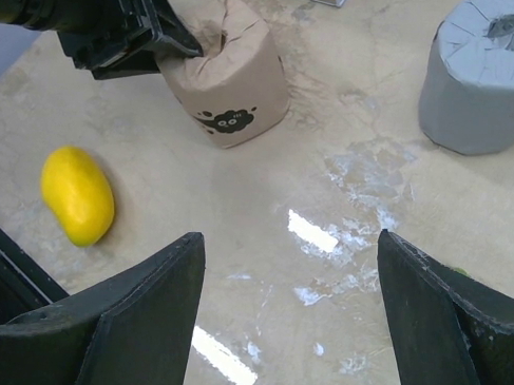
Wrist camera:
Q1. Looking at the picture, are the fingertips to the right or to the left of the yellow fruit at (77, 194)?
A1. right

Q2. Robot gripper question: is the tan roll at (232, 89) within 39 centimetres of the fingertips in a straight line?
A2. yes

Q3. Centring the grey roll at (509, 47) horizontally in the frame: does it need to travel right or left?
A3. left

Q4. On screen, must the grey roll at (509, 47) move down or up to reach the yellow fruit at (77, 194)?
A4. down

